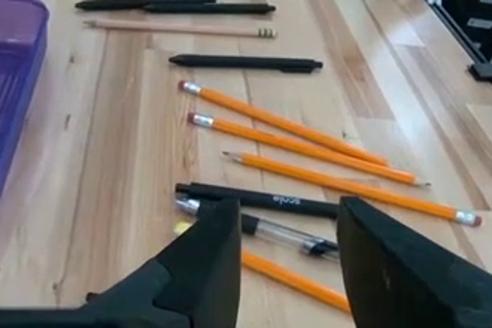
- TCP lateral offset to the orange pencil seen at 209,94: left: 4cm
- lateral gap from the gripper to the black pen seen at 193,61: left: 6cm
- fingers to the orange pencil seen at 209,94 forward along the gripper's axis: 28cm
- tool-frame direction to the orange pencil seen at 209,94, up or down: down
